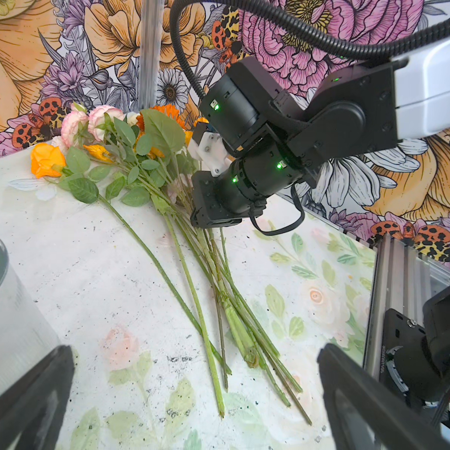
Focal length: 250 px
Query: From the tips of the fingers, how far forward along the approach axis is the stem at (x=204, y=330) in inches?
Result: 7.1 in
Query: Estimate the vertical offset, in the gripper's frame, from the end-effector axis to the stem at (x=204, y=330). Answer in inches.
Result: 7.7 in down
